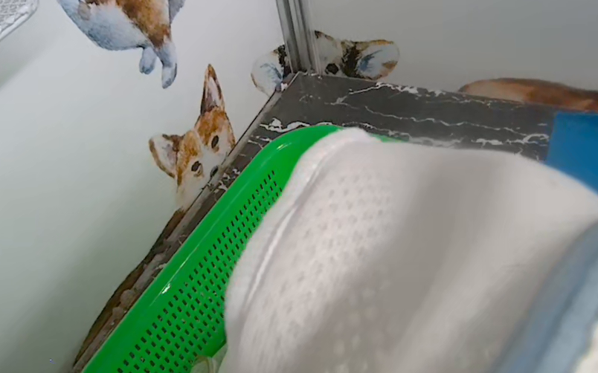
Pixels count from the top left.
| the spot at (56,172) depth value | 47 centimetres |
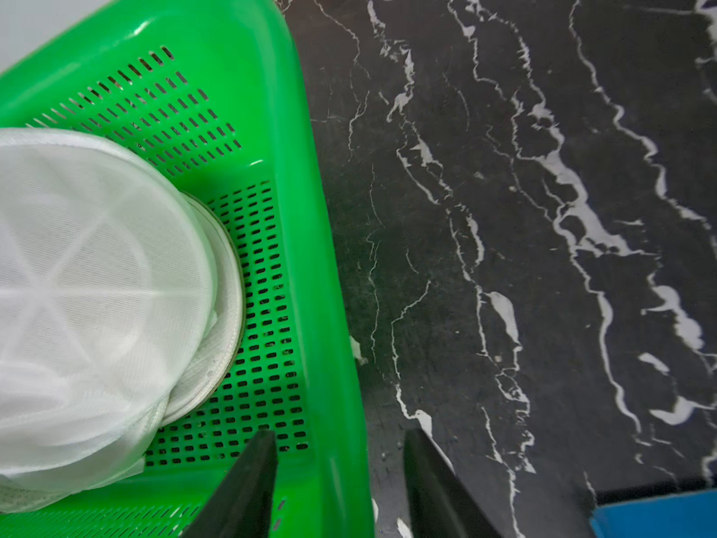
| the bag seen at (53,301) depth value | 14 centimetres |
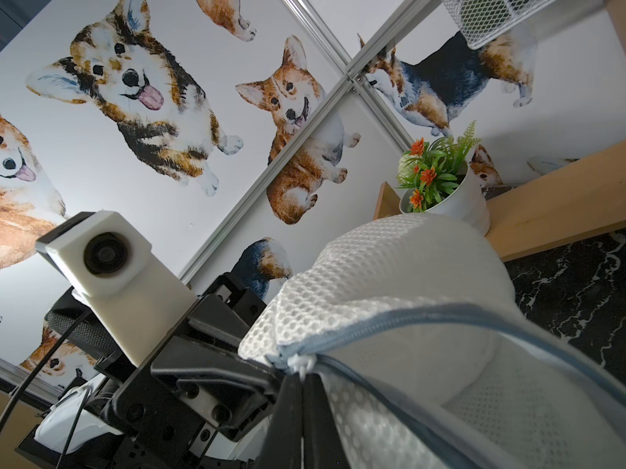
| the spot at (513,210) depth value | 47 centimetres |
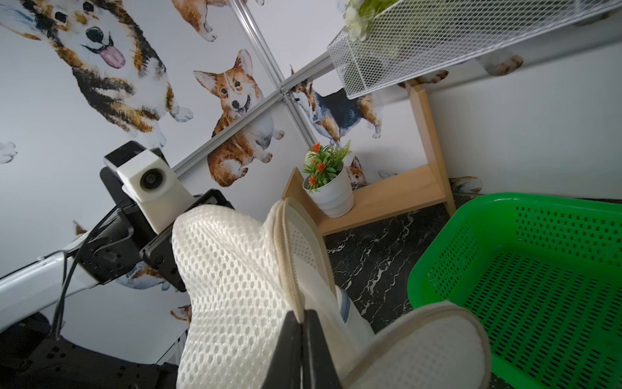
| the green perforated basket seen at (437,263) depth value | 37 centimetres |
